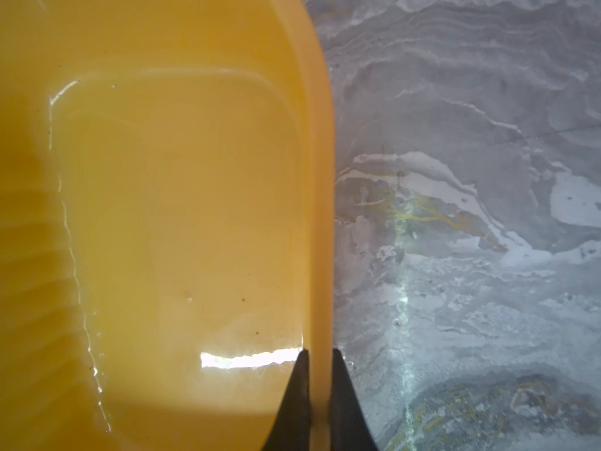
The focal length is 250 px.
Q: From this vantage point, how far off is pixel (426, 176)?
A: 11 cm
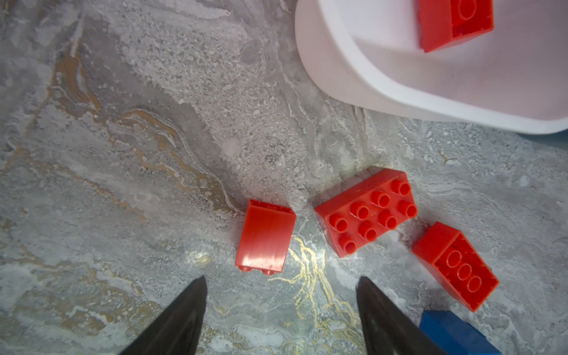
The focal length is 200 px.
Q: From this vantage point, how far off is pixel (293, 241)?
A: 15 cm
